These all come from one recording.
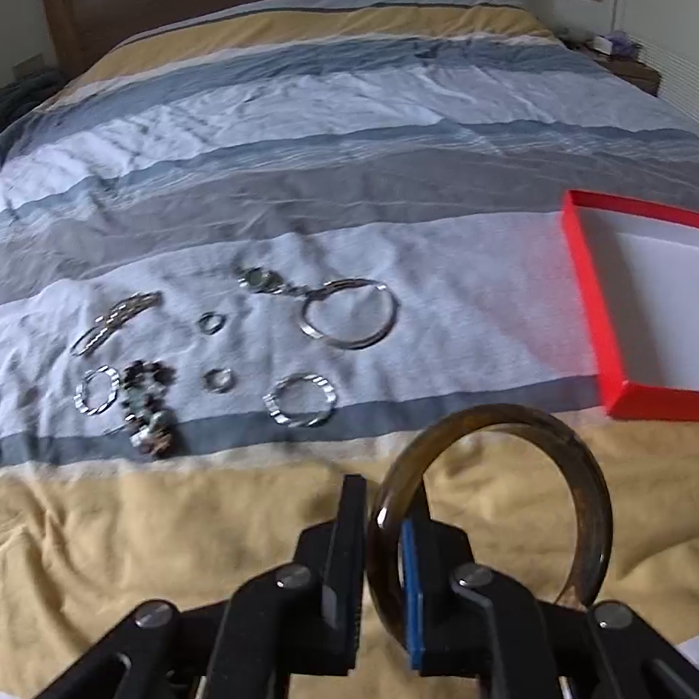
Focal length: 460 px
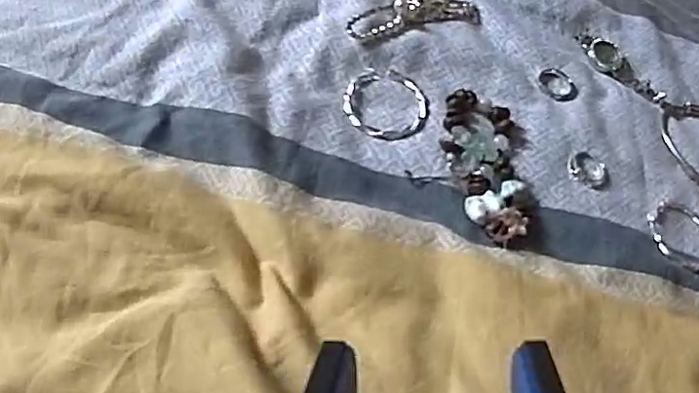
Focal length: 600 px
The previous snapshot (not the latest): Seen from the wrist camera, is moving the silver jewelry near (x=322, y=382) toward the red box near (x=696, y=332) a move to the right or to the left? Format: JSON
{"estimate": "right"}

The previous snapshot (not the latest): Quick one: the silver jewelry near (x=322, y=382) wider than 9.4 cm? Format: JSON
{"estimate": false}

